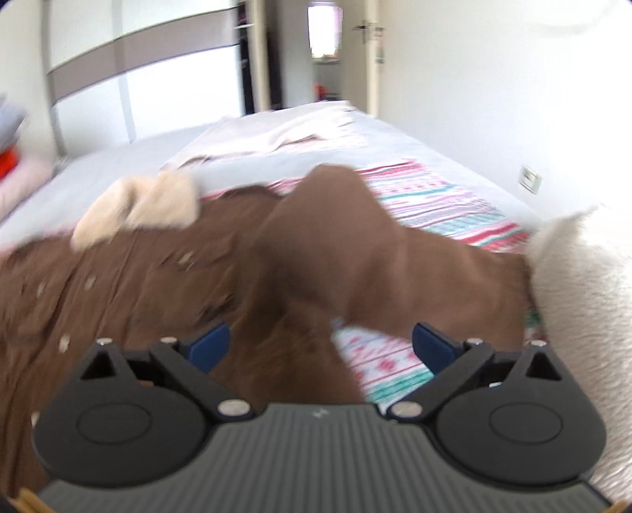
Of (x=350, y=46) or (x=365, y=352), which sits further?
(x=350, y=46)

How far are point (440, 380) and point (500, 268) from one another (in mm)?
289

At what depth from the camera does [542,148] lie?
0.843 meters

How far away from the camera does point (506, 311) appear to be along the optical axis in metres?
0.248

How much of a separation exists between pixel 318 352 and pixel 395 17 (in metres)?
1.994

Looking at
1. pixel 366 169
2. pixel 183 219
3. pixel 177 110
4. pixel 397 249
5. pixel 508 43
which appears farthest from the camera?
pixel 177 110

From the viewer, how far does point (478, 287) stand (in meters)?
0.279

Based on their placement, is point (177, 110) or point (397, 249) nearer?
point (397, 249)

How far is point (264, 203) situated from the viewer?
0.435 m

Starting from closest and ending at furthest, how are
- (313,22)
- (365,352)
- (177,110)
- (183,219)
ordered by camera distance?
(365,352) < (183,219) < (177,110) < (313,22)

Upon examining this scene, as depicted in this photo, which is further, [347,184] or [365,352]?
[347,184]

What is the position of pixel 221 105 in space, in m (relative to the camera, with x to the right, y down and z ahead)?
(-0.691, -1.073, 1.801)

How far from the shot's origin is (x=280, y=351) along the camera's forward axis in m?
0.220

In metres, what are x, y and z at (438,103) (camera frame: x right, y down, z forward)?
(0.647, -0.832, 1.346)

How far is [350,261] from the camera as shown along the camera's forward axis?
30.3 cm

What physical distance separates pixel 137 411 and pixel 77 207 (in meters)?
0.819

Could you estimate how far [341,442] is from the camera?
0.047 m

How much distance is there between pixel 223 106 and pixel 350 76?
1.055 meters

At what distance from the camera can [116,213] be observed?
0.415 metres

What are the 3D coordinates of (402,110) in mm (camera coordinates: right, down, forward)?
(533, -937, 1662)

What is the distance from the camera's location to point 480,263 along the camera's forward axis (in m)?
0.307

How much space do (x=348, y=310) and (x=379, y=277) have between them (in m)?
0.054

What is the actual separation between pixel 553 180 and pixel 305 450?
1244 millimetres
